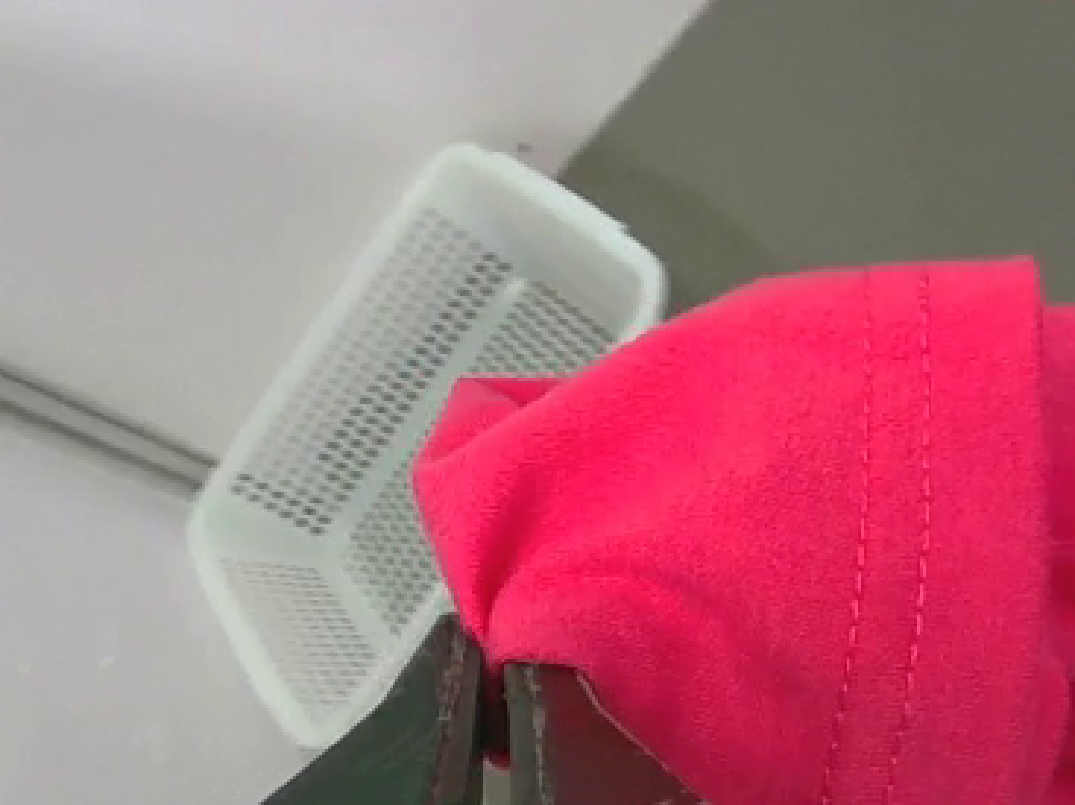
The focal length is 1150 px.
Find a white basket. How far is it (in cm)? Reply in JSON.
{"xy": [385, 452], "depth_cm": 86.2}
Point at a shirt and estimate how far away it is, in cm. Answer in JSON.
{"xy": [853, 554], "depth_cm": 13.3}
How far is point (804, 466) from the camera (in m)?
0.14
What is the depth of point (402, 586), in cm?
80.6
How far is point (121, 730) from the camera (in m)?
0.64
